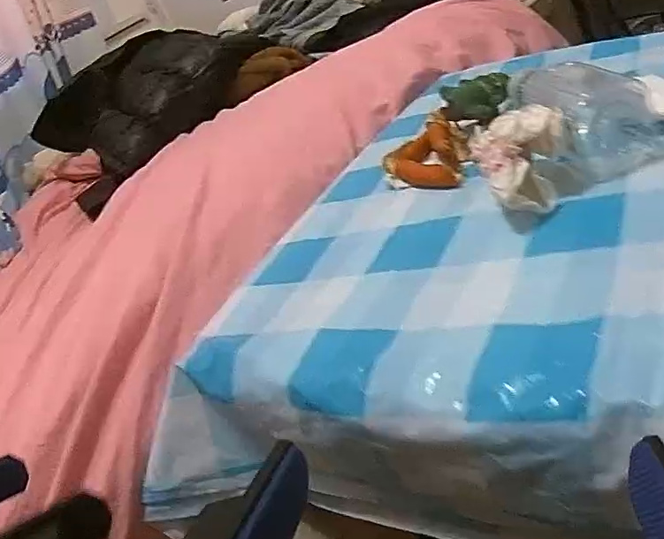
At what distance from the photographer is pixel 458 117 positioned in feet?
1.43

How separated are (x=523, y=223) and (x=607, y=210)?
2.04 inches

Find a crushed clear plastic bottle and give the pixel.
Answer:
[591, 117]

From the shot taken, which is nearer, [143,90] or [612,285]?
[612,285]

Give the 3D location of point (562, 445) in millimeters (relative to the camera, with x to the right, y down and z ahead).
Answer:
(87, 68, 187)

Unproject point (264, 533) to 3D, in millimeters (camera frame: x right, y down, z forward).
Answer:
(-14, 47, 90)

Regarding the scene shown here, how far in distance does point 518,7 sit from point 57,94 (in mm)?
1086

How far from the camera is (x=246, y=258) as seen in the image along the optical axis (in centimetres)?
48.1

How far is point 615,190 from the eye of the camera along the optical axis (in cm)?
28.8

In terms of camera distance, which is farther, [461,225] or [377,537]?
[377,537]

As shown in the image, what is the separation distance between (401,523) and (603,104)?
0.28m

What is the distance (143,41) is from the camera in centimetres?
130.7

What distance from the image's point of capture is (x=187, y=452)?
366 mm

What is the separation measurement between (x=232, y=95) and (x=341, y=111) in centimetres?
56.6

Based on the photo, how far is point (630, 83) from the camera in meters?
0.28

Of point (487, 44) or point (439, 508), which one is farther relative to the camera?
point (487, 44)

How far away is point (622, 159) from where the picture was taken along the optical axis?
303 mm

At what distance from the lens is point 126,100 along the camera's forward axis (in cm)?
114.5
